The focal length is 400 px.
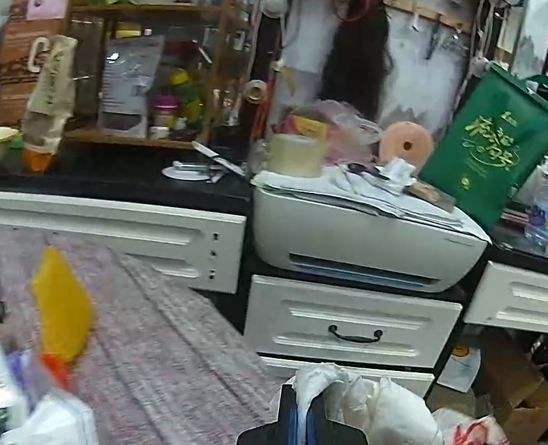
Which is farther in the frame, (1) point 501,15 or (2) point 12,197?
(1) point 501,15

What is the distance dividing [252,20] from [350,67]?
0.841 feet

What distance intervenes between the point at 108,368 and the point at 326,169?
0.53 m

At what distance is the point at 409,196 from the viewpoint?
71.1 cm

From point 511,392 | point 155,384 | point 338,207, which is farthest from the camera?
point 511,392

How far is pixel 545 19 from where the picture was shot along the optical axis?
2.09m

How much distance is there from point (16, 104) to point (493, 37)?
120.5 centimetres

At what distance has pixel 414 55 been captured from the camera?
3.122 feet

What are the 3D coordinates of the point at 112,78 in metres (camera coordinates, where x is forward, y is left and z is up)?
(0.799, 0.357, 0.332)

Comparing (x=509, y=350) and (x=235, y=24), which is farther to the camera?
(x=509, y=350)

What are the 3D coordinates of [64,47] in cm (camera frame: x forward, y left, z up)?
(59.0, 36.7, 32.5)

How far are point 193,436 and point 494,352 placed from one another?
113.6 centimetres

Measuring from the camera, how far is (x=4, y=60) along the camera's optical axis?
79.1 cm

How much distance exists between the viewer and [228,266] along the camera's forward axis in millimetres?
693

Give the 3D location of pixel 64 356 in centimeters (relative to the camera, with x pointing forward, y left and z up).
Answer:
(28.9, 17.9, -10.4)

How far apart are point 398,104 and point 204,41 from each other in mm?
520

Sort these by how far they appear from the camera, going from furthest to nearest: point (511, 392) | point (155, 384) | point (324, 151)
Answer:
1. point (511, 392)
2. point (324, 151)
3. point (155, 384)

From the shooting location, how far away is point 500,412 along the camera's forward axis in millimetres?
945

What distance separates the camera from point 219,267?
0.69m

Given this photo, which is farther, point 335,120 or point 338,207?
point 335,120

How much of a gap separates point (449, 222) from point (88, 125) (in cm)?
81.0

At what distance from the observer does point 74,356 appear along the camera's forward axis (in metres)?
0.31

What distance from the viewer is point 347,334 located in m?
0.76
